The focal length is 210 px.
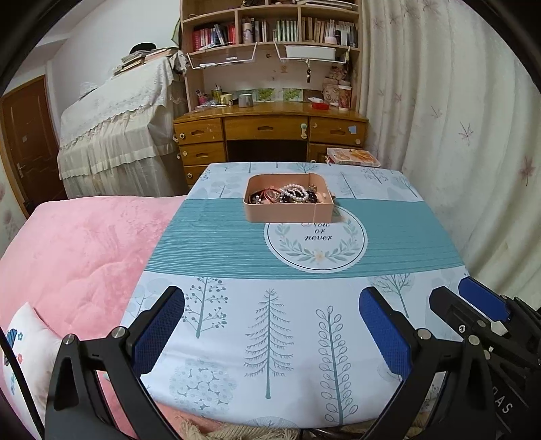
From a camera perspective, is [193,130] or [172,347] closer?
[172,347]

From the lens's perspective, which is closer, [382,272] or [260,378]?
[260,378]

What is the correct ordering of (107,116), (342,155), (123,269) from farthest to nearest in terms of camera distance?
(107,116) → (342,155) → (123,269)

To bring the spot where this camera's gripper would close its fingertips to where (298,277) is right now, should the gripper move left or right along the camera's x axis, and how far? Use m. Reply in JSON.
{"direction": "right", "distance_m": 0.047}

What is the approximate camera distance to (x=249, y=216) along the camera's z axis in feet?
1.37

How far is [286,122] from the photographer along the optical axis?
1053 mm

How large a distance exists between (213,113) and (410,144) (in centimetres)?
108.8

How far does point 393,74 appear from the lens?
647 mm

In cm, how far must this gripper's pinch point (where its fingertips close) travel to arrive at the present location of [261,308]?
17.4

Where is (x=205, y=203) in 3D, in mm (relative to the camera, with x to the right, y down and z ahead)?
(-154, -63, 488)

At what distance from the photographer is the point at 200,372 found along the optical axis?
21.2cm

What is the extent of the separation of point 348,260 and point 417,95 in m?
0.68

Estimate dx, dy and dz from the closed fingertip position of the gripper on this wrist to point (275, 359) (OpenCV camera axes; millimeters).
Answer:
(9, 130, 97)

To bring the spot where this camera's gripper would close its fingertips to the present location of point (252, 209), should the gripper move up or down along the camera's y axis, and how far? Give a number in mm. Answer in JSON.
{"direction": "up", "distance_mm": 75}

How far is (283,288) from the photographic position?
1.014 feet

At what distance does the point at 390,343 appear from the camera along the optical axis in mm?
70

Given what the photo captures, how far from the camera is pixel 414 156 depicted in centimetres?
60.9

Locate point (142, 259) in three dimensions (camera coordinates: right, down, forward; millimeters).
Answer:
(-370, 86, 523)

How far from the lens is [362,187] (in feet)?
1.71

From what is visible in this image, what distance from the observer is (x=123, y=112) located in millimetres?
1018

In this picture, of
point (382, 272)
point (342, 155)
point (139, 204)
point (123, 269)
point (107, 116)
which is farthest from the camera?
point (107, 116)

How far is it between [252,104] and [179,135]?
51.5 centimetres

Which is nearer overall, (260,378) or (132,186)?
(260,378)

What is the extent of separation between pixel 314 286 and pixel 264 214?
17.5 centimetres

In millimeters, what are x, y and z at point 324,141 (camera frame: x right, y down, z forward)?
(319, -507, 1099)

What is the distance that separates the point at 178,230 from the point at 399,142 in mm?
922

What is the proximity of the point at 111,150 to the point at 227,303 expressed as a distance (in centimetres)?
153.0
